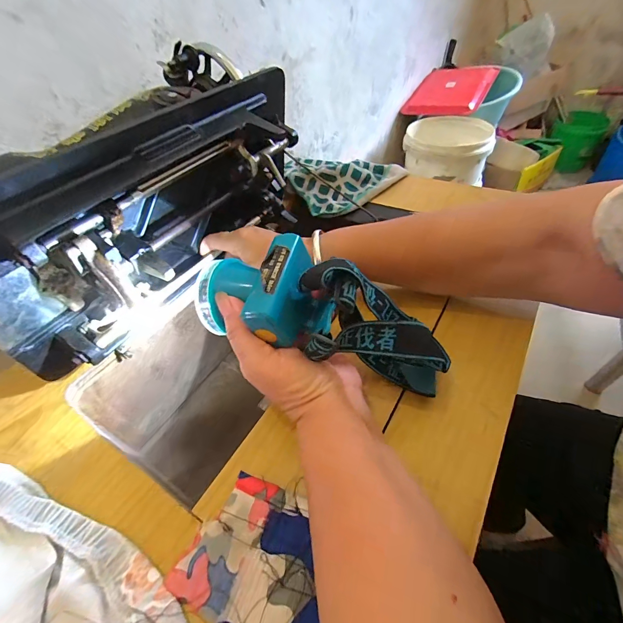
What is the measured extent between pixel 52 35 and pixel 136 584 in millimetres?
563

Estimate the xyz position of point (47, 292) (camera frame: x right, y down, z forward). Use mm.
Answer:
(-211, -15, 260)

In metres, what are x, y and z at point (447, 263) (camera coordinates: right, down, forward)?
(0.118, -0.042, 0.282)

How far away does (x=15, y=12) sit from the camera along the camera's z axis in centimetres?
35.4

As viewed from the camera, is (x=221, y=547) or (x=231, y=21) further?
(x=231, y=21)

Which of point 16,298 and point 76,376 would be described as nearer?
point 16,298

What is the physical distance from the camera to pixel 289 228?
17.34 inches

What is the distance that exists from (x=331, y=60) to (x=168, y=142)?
2.767 ft

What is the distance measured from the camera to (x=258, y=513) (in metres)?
0.218

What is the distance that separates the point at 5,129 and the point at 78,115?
8.3cm

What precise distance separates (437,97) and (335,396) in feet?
4.942

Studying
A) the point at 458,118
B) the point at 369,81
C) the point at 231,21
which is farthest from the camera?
the point at 458,118

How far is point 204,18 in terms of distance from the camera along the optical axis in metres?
0.525

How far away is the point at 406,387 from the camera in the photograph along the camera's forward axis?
26.9cm

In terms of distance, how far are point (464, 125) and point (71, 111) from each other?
1310mm

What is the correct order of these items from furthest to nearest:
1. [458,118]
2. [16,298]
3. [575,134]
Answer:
[575,134]
[458,118]
[16,298]

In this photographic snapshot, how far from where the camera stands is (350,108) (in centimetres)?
108.7

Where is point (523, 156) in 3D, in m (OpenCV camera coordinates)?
(1.082, -0.789, 1.658)

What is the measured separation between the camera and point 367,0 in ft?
3.103

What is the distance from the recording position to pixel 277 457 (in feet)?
0.793

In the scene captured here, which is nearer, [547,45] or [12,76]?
[12,76]

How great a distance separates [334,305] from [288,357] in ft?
0.150

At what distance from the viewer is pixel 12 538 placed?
0.702 ft
